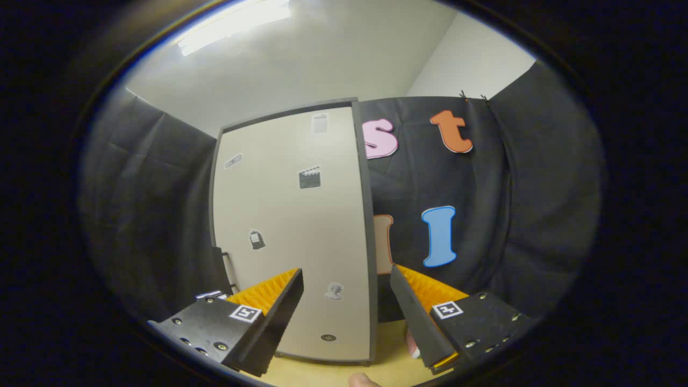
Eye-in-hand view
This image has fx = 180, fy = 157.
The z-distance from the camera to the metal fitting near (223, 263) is 30 cm.
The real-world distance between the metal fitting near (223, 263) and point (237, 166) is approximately 26 cm.
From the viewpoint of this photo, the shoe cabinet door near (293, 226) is 31 cm away.
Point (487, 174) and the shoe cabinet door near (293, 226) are 89 cm apart.
